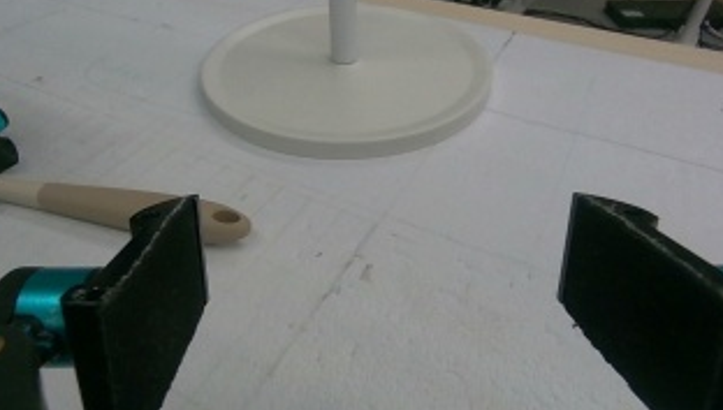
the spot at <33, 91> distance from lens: 0.353m.
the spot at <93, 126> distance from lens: 0.320m.
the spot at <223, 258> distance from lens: 0.238m.
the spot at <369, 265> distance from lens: 0.238m.
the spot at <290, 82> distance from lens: 0.341m.
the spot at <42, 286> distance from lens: 0.073m.
